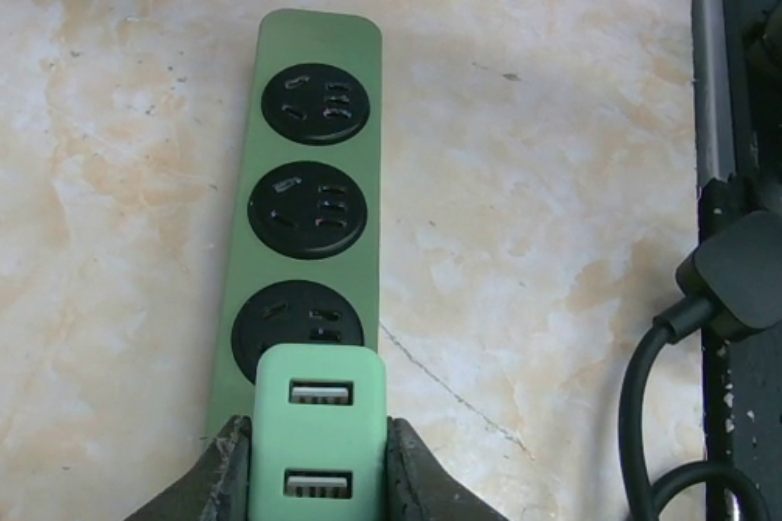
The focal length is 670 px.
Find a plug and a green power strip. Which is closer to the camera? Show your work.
Plug: at (321, 386), depth ≈ 13.2 cm
Green power strip: at (311, 254), depth ≈ 20.1 cm
Compare the depths: 13.2 < 20.1
Answer: plug
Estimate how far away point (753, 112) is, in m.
0.289
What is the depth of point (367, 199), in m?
0.213
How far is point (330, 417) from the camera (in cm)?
12.7
